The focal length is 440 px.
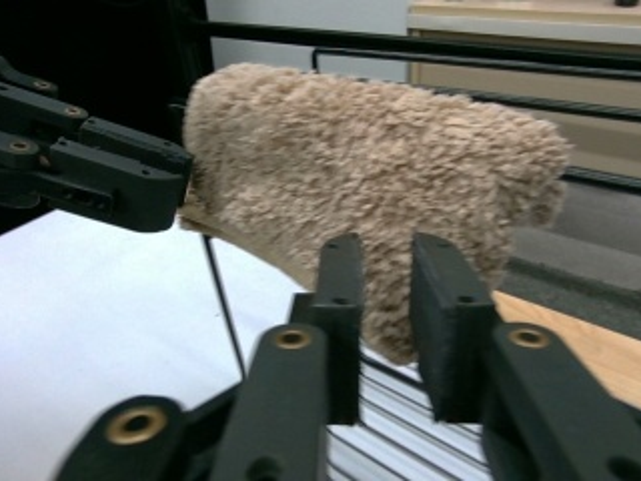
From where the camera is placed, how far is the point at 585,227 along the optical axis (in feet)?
5.021

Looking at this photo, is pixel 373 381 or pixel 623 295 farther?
pixel 623 295

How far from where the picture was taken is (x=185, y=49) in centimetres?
149.1

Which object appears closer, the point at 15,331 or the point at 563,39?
the point at 15,331

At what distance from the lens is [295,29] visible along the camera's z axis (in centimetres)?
121.7

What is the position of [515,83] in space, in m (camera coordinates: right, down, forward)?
(0.571, -0.459, 1.231)

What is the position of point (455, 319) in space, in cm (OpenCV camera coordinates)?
(2.2, 1.3, 7.0)

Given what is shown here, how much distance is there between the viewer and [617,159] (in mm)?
1171

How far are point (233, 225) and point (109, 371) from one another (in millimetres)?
319

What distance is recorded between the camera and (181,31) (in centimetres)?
146.0

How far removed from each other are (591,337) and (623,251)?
1253mm

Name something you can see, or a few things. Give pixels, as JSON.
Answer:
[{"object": "towel", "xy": [365, 189]}, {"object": "rack", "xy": [625, 111]}]

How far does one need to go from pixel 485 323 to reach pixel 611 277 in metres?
1.530

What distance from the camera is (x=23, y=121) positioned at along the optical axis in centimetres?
16.9

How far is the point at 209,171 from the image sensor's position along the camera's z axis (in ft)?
0.557

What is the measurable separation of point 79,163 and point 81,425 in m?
0.302

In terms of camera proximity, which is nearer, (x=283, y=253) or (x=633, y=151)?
(x=283, y=253)

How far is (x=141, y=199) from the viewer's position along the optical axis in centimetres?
15.7
